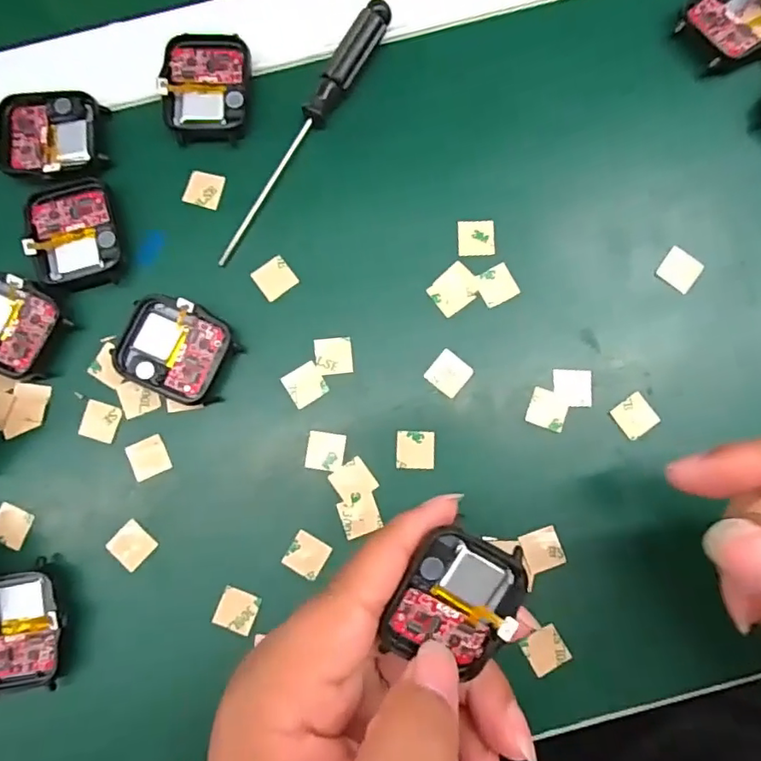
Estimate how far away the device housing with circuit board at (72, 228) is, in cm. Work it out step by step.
Edge pixels: (73, 182), (73, 290)
Real size: about 4.6 cm
Size in the image = 290 - 182 = 108 px
Focal length: about 570 px
Distance from the camera = focal length * real size / size in the image = 570 * 4.6 / 108 = 24.3 cm
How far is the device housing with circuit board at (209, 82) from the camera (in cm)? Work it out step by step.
Edge pixels: (203, 34), (203, 141)
Real size: about 4.7 cm
Size in the image = 141 - 34 = 107 px
Distance from the camera = focal length * real size / size in the image = 570 * 4.7 / 107 = 25.0 cm
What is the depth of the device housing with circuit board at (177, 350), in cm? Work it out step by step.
Edge pixels: (125, 327), (218, 375)
Real size: about 4.3 cm
Size in the image = sqrt((218 - 125)^2 + (375 - 327)^2) = 105 px
Distance from the camera = focal length * real size / size in the image = 570 * 4.3 / 105 = 23.3 cm
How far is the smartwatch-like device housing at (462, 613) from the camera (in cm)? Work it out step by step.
Edge pixels: (456, 526), (407, 660)
Real size: about 4.5 cm
Size in the image = sqrt((456 - 407)^2 + (660 - 526)^2) = 143 px
Distance from the camera = focal length * real size / size in the image = 570 * 4.5 / 143 = 17.9 cm
